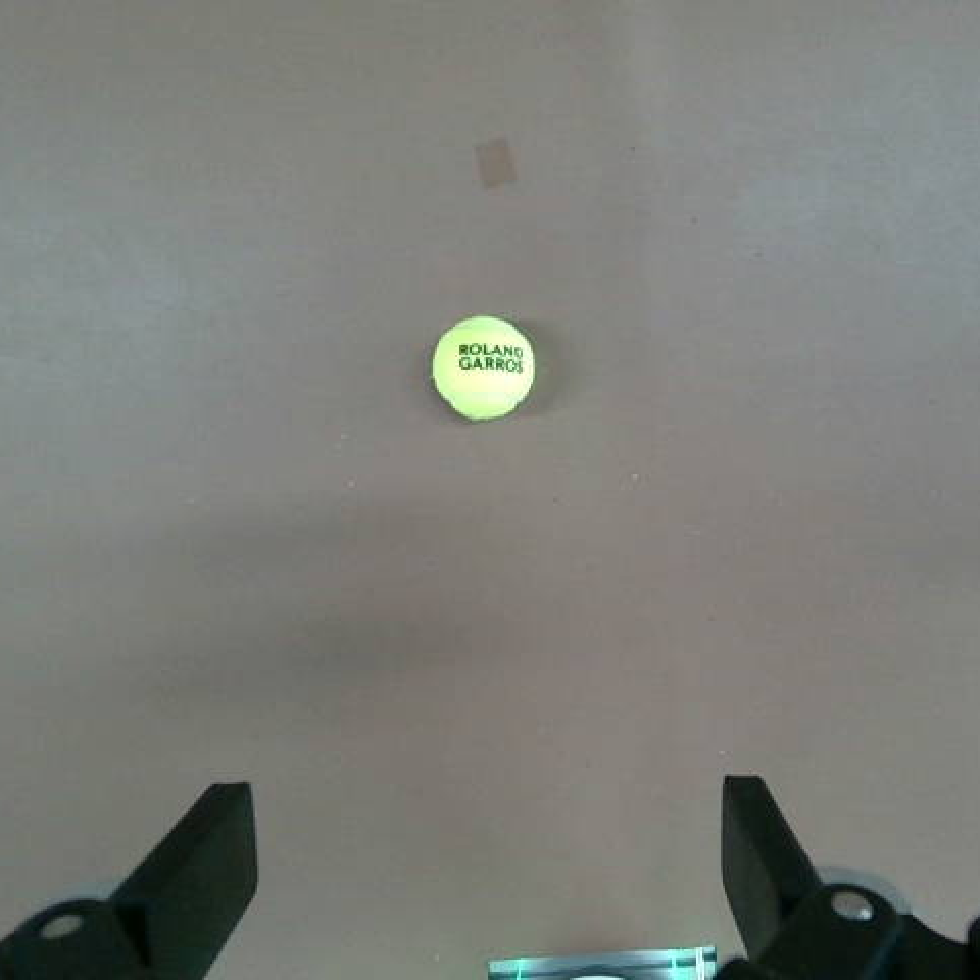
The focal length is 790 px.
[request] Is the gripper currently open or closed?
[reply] The gripper is open.
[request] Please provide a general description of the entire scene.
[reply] A bright yellow-green tennis ball printed with the words "ROLAND GARROS" rests on a plain, greyish-brown surface marked by a small, darker rectangular patch and scattered specks. Two black gripper fingers extend into view from the lower corners, and part of a shiny object with teal highlights is visible at the bottom edge.
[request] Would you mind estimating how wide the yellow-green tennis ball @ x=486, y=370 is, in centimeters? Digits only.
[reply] 6.9
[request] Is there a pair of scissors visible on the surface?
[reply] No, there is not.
